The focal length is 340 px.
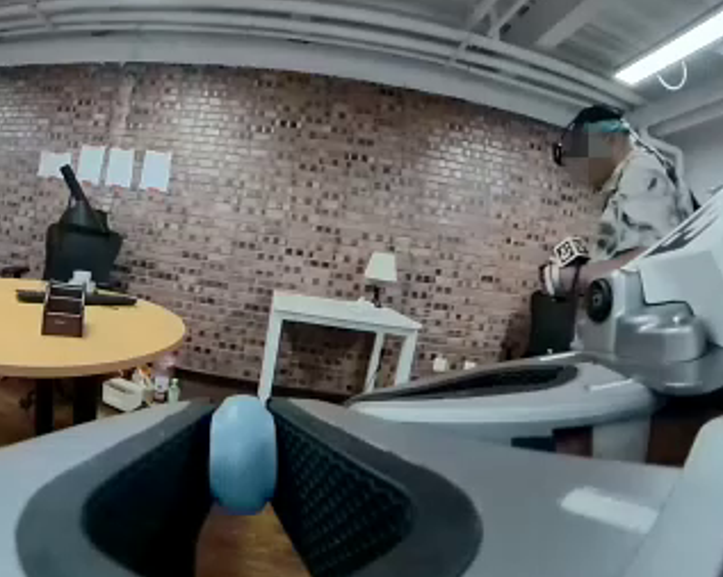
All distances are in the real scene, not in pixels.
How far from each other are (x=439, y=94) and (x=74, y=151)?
2.917 meters

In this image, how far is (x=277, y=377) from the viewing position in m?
2.429

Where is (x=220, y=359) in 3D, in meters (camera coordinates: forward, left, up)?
(2.306, 0.971, -0.531)

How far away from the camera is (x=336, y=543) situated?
8.1 centimetres

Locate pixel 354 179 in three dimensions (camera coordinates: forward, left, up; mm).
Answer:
(2426, 24, 775)

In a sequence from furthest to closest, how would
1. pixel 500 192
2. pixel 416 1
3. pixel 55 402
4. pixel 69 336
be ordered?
pixel 500 192
pixel 416 1
pixel 55 402
pixel 69 336

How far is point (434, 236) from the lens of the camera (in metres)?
2.626

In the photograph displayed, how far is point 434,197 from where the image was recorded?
2.599 m

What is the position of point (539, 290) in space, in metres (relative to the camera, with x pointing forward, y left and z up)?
(2.812, -1.413, -0.042)

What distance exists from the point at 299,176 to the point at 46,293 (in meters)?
1.925

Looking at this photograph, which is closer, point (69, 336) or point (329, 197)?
point (69, 336)

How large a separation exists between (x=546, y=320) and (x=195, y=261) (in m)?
2.549

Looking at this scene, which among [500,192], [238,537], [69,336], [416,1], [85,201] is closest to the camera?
[69,336]

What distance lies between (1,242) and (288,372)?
2.584 m

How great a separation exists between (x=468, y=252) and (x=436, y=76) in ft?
4.518

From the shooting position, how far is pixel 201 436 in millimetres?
96

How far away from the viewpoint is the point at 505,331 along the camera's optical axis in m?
2.878

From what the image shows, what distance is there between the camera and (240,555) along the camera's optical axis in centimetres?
105.4

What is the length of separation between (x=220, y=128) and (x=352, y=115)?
0.985 metres

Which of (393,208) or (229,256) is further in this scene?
(393,208)

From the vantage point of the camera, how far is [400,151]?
2499 mm

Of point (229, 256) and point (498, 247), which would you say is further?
point (498, 247)

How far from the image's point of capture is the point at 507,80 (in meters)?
2.465
